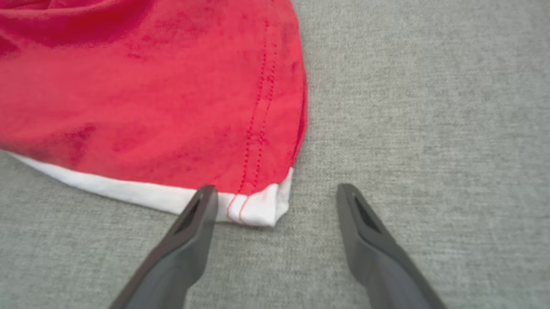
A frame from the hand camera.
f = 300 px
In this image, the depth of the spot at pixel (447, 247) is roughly 89 mm.
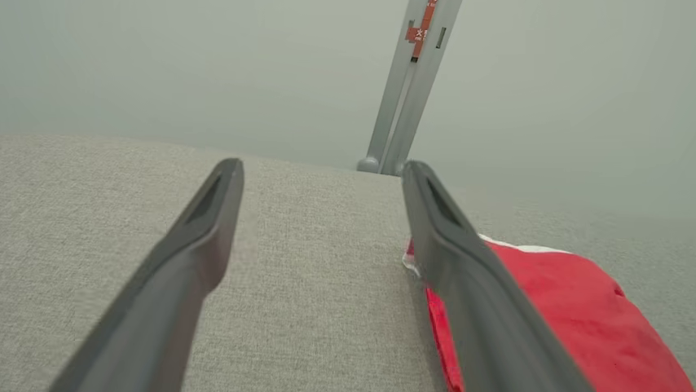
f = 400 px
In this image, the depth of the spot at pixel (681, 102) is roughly 765 mm.
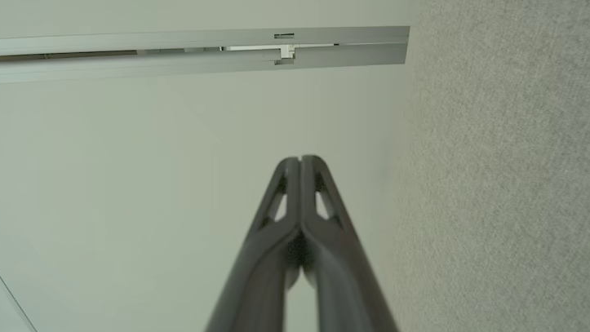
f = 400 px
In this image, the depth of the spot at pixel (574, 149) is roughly 175 mm.
